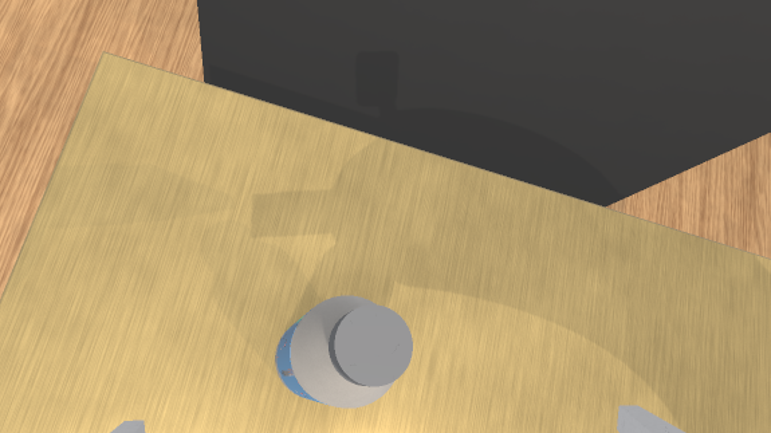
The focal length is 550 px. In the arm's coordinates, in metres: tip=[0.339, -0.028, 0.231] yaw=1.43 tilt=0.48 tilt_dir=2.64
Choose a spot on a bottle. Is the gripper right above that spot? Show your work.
Bottle: at (353, 350)
Going straight down, the gripper lands at: (283, 393)
Error right in the image ≈ 0.011 m
Error up in the image ≈ 0.020 m
Image right, in the arm's axes = (cos(yaw), sin(yaw)) = (cos(1.43), sin(1.43)) = (0.140, 0.990)
Image up, in the arm's axes = (-sin(yaw), cos(yaw)) = (-0.990, 0.140)
Move = error right × image right + error up × image up = 0.011 × (0.140, 0.990) + 0.020 × (-0.990, 0.140) = (-0.018, 0.014) m
Target = tip + move = (0.339, -0.028) + (-0.018, 0.014) = (0.321, -0.014) m
Distance to move = √((-0.018)² + 0.014²) = 0.023 m
Lined up (within 0.02 m)? 0.023 ≥ 0.02, so no
